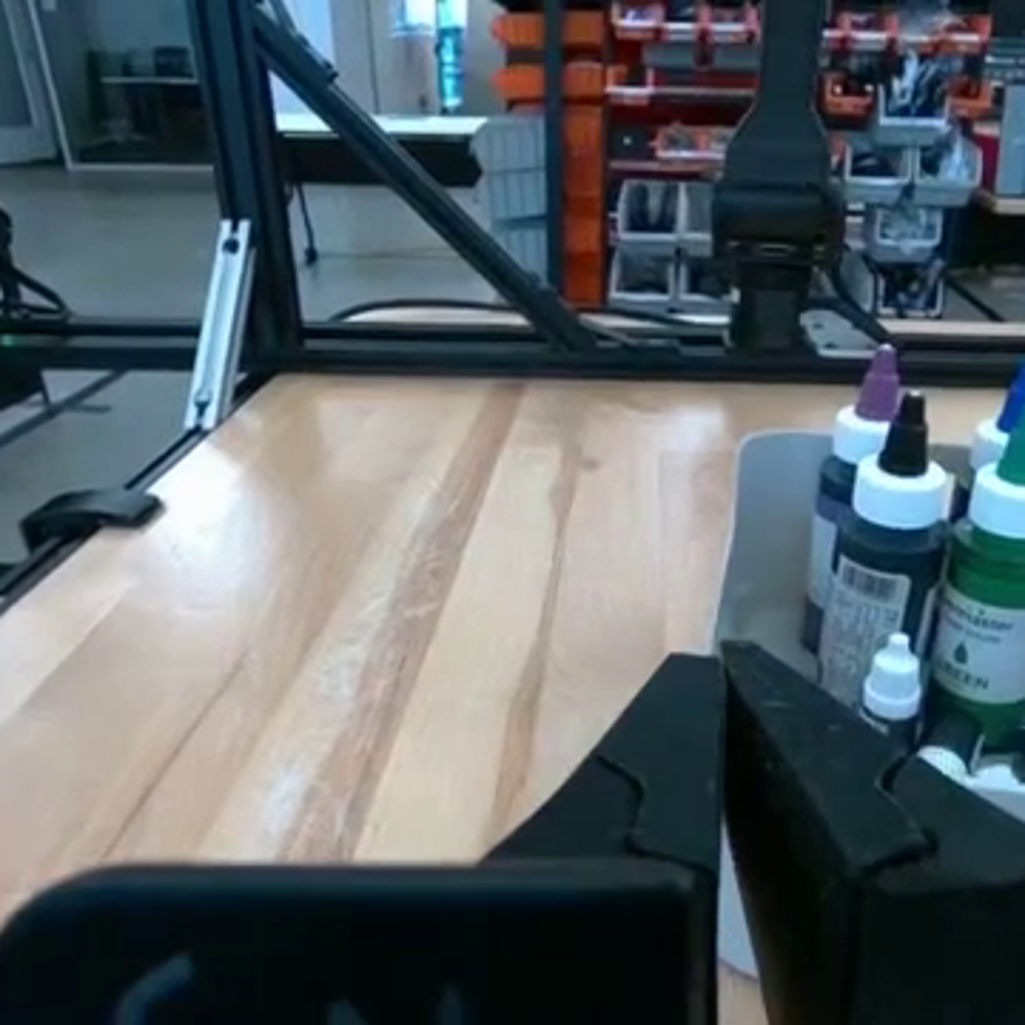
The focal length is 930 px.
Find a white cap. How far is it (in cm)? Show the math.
Pixel: (892, 684)
Opposite edges: (892, 636), (892, 721)
Span in the image = 721 - 636 = 85 px
Actual span: about 2.7 cm
Distance = focal length * actual span / span in the image = 930 * 2.7 / 85 = 29.5 cm
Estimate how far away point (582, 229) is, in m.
2.337
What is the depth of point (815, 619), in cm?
35.6
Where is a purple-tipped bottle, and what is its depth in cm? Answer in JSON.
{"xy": [861, 425], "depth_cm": 32.0}
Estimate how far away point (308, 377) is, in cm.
66.0
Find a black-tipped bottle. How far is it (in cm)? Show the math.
Pixel: (892, 536)
Opposite edges: (873, 656), (916, 394)
Span in the image = sqrt((916 - 873)^2 + (656 - 394)^2) = 266 px
Actual span: about 8.5 cm
Distance = focal length * actual span / span in the image = 930 * 8.5 / 266 = 29.7 cm
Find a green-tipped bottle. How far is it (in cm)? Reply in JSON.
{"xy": [995, 630], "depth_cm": 28.7}
